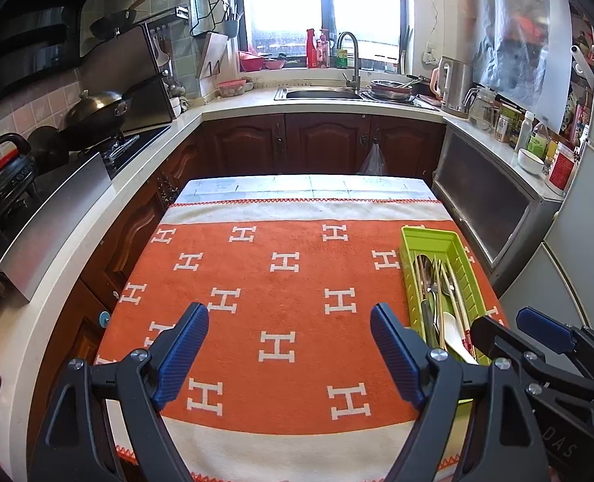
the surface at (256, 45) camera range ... 1.168 m
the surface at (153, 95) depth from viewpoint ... 0.691 m
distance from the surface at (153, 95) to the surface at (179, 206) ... 0.560 m
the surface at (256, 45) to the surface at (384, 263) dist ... 1.538 m
